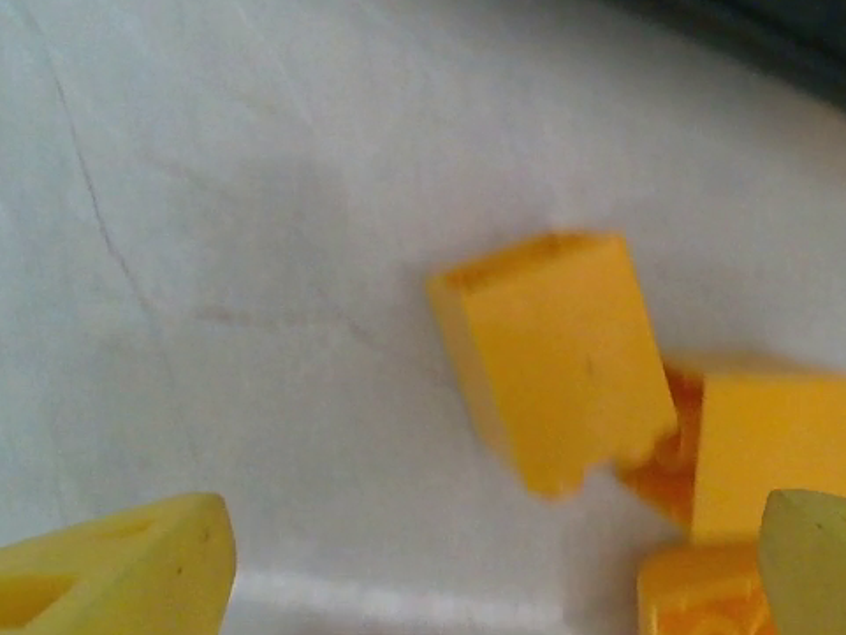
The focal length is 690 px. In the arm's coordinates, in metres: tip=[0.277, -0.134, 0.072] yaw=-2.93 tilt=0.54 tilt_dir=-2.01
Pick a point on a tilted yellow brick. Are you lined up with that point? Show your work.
Tilted yellow brick: at (553, 354)
Where the gripper would land: (404, 428)
Gap right in the image ≈ 0.019 m
Gap up in the image ≈ 0.020 m
Image right, in the arm's axes = (cos(yaw), sin(yaw)) = (cos(-2.93), sin(-2.93)) = (-0.978, -0.210)
Image up, in the arm's axes = (-sin(yaw), cos(yaw)) = (0.210, -0.978)
Move = gap right × image right + gap up × image up = 0.019 × (-0.978, -0.210) + 0.020 × (0.210, -0.978) = (-0.014, -0.024) m
New position = tip + move = (0.277, -0.134) + (-0.014, -0.024) = (0.263, -0.158) m
Distance to move = √((-0.014)² + (-0.024)²) = 0.028 m
Lined up (within 0.02 m)? 0.028 ≥ 0.02, so no
